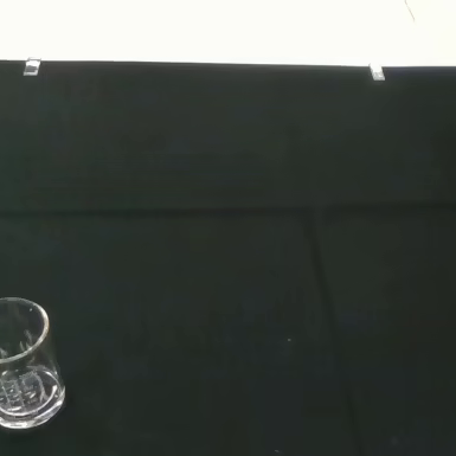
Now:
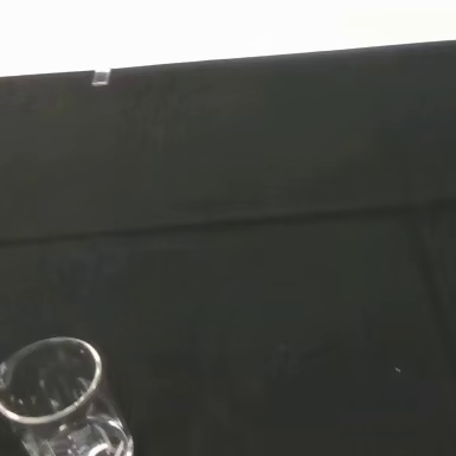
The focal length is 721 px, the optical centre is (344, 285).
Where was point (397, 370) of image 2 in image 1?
[287, 341]
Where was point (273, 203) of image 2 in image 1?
[189, 197]
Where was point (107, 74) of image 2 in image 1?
[37, 65]
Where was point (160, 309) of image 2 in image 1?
[88, 282]
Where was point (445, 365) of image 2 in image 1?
[326, 340]
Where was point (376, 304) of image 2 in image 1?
[273, 289]
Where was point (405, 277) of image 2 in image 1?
[299, 268]
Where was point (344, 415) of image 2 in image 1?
[242, 375]
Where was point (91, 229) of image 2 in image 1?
[25, 207]
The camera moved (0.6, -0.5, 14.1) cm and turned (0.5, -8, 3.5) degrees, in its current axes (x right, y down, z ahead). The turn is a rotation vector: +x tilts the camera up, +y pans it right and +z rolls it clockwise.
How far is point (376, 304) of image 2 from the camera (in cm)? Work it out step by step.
In image 1: (273, 289)
Lens distortion: small
Without the rotation = (273, 289) rotated by (-0.5, 8, -3.5) degrees = (374, 297)
Shift in y = 297 − 304 = -7 px, too small to triangulate
Depth ≈ 64.1 cm
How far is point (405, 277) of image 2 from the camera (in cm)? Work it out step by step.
In image 1: (299, 268)
Lens distortion: small
Without the rotation = (299, 268) rotated by (-0.5, 8, -3.5) degrees = (399, 274)
Shift in x = 399 − 405 = -6 px, too small to triangulate
Depth ≈ 66.5 cm
